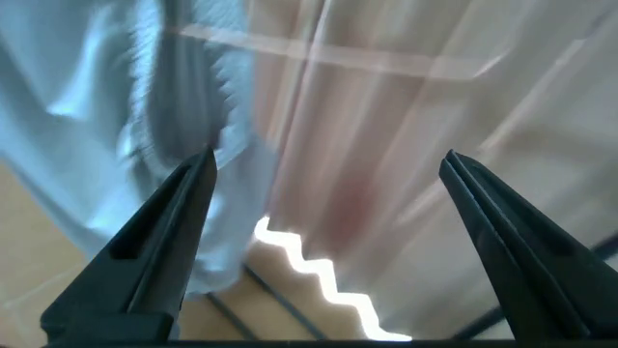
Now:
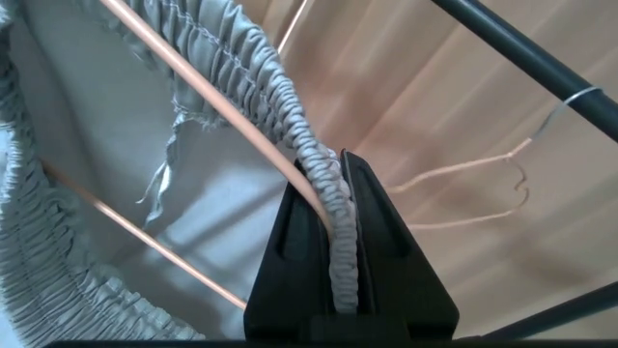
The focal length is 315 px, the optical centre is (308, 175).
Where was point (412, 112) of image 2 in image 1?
[462, 63]
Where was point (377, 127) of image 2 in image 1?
[427, 86]
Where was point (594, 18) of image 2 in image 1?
out of view
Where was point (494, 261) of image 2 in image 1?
[581, 205]
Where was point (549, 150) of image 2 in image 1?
out of view
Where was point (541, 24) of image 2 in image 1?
out of view
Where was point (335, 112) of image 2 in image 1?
[384, 81]
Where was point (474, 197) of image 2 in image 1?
[544, 139]
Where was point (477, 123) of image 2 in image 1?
[534, 58]
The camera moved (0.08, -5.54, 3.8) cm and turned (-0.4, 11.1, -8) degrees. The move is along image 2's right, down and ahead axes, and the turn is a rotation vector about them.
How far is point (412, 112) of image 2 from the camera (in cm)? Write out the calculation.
Match in image 1: (462, 63)
Lens distortion: small
With the camera's turn undone = (462, 63) rotated by (0.4, -11.1, 8) degrees = (405, 86)
Shift in y = 86 - 112 = -26 px
Pixels from centre = 86 - 175 = -89 px
Depth = (focal length * move down - pixels from centre * move ahead) / shift = (315 * (-5.54) - (-89) * 3.8) / (-26) = (-1745.1 - (-338.2)) / (-26) = -1406.9 / (-26) = 54.1 cm
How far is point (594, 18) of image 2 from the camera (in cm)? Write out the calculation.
Match in image 1: out of view, so can't triangulate
Estimated depth ≈ 38.5 cm
